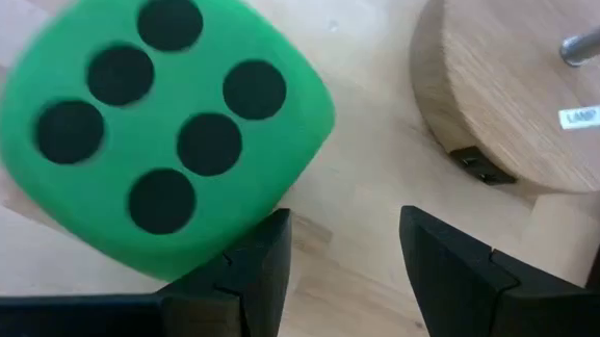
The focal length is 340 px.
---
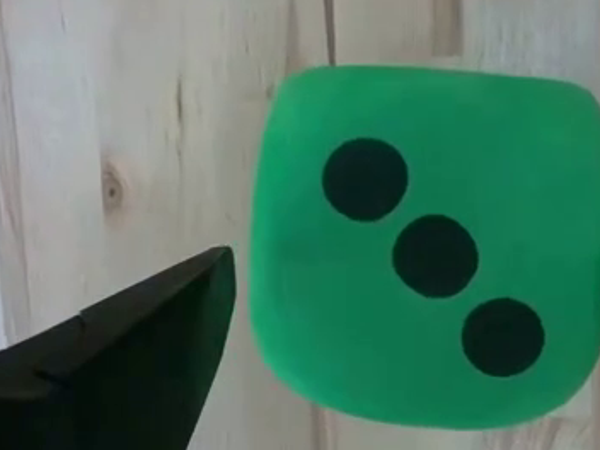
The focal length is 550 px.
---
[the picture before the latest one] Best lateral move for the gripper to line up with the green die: left.
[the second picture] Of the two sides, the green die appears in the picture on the right.
